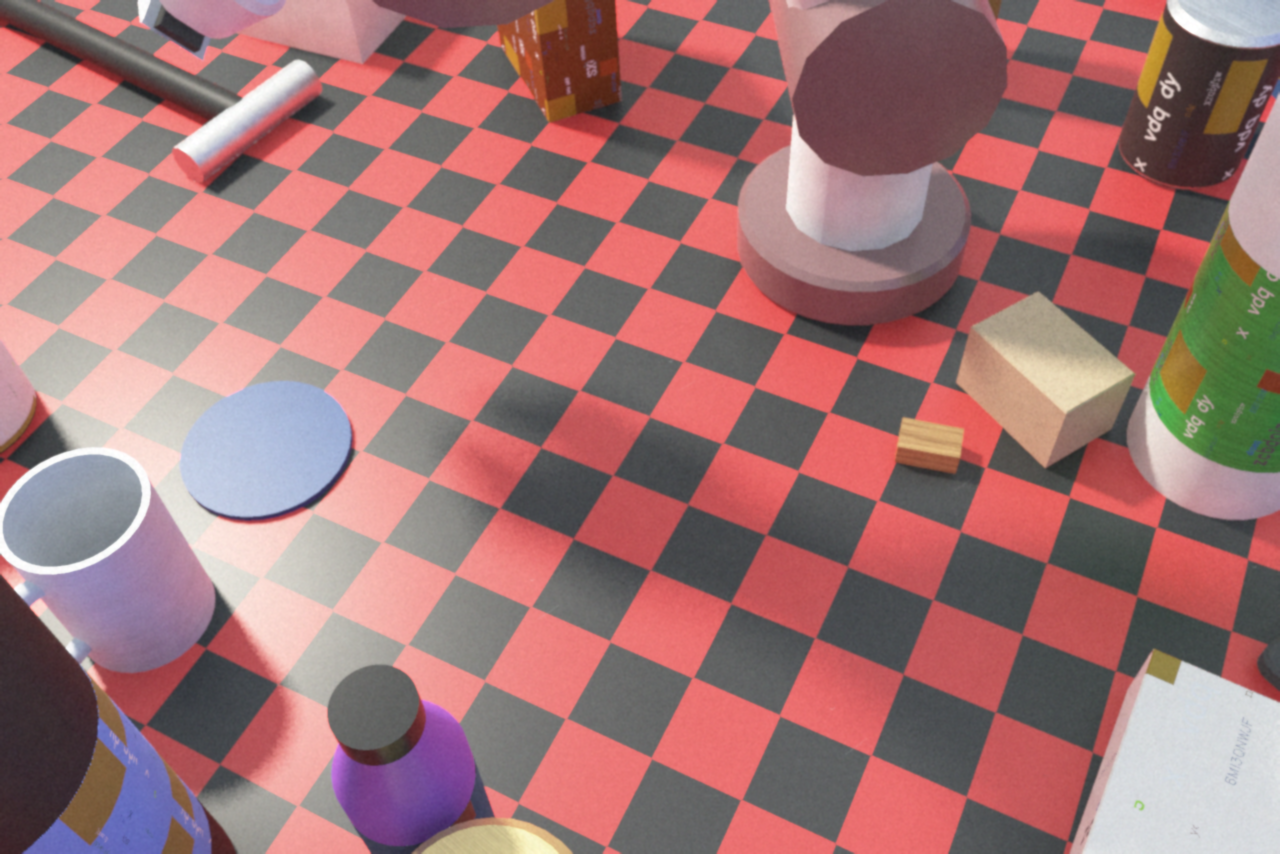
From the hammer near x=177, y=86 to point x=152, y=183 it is 76 mm.
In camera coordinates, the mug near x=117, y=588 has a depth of 523 mm.
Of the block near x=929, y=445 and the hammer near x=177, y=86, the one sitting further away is the hammer.
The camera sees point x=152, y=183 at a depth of 794 mm.
